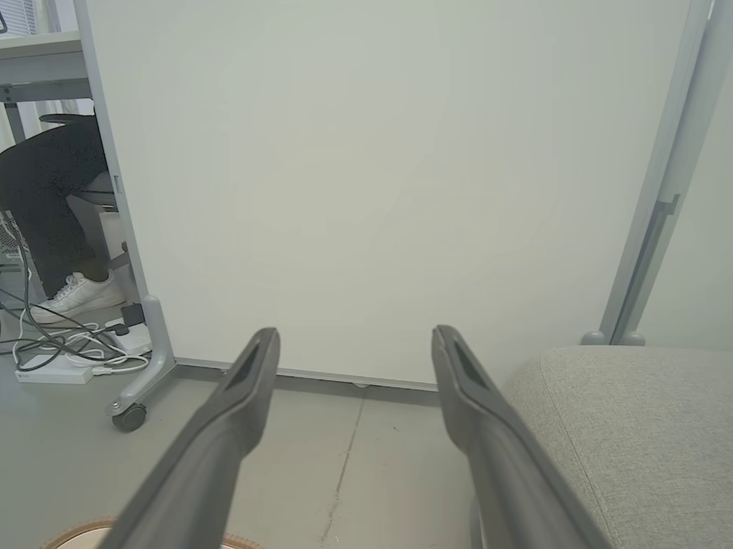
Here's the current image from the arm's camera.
Q: At what distance from the camera does pixel (467,23) appear?
a) 0.564m
b) 0.266m
c) 0.387m
A: a) 0.564m
Q: At what distance from the camera does pixel (542,417) appear?
a) 0.204m
b) 0.389m
A: b) 0.389m
Q: At what distance from the camera does pixel (664,316) appear?
a) 0.711m
b) 1.420m
A: a) 0.711m
